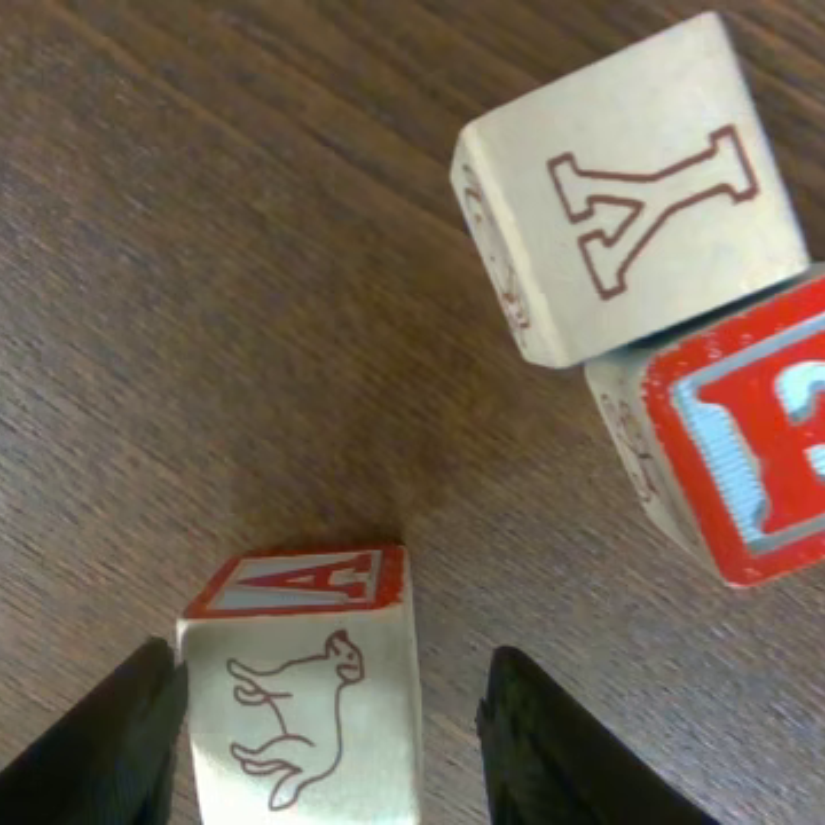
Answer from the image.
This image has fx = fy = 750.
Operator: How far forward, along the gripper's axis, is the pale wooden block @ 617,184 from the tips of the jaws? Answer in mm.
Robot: 14mm.
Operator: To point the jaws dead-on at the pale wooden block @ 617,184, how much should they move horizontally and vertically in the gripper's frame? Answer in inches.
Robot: Right: 1.3in; up: 2.4in.
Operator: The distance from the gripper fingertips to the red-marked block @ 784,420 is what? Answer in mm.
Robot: 63mm.
